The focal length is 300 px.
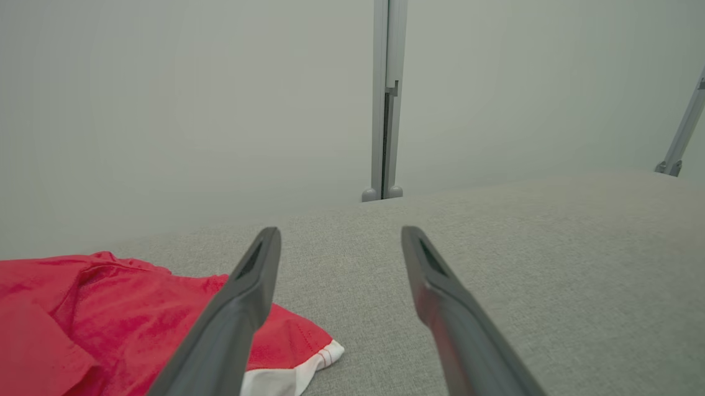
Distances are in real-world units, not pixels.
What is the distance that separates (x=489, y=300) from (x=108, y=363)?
10.74 inches

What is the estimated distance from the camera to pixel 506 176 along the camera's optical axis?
2.924 feet

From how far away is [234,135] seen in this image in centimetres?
66.1

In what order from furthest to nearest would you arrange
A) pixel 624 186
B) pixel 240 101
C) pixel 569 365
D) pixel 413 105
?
1. pixel 413 105
2. pixel 240 101
3. pixel 624 186
4. pixel 569 365

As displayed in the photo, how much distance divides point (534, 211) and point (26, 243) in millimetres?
999

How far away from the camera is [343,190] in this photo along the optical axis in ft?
2.579

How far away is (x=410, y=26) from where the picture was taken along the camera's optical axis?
2.179ft

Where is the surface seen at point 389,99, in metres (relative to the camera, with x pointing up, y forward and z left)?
(0.229, 0.725, -0.086)

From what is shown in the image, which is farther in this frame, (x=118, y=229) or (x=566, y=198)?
(x=118, y=229)

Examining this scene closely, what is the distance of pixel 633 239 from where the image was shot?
344 millimetres

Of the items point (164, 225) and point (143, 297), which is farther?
point (164, 225)

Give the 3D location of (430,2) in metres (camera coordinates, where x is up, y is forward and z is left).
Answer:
(0.411, 0.654, -0.164)

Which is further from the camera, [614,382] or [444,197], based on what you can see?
[444,197]

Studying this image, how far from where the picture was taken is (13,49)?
1.634ft

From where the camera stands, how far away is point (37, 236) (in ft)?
2.080

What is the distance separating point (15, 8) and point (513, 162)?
1.124m

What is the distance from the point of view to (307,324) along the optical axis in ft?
0.759

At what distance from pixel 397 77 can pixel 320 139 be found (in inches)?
8.76

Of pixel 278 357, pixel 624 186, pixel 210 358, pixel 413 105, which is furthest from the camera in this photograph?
pixel 413 105

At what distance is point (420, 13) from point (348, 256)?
583 mm

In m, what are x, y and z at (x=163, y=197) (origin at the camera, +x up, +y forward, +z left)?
(0.001, 0.675, 0.426)

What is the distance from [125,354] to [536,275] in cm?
32.6

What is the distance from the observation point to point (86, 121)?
1.888 feet
